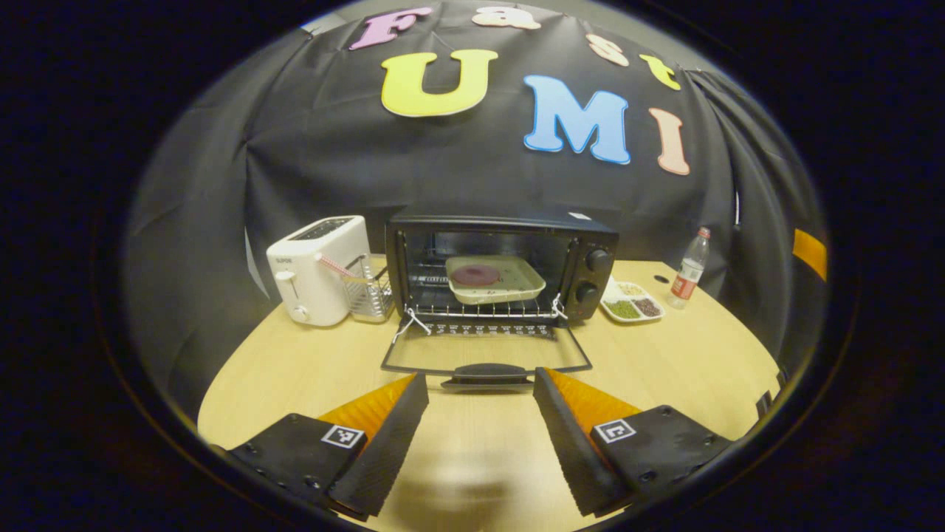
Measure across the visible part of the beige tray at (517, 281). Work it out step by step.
Physical size ≈ 15.9 cm
Edges: (448, 281), (541, 277)
Size in pixels = √((541 - 448)² + (281 - 277)²) = 93 px
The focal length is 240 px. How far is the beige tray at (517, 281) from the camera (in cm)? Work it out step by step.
Distance from the camera = focal length × physical size / size in pixels = 240 × 15.9 / 93 = 41.0 cm
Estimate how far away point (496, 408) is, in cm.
24.3
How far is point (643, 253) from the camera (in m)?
0.693
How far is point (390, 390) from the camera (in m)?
0.115
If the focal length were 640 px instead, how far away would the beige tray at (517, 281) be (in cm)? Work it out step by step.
Distance from the camera = focal length × physical size / size in pixels = 640 × 15.9 / 93 = 109.4 cm
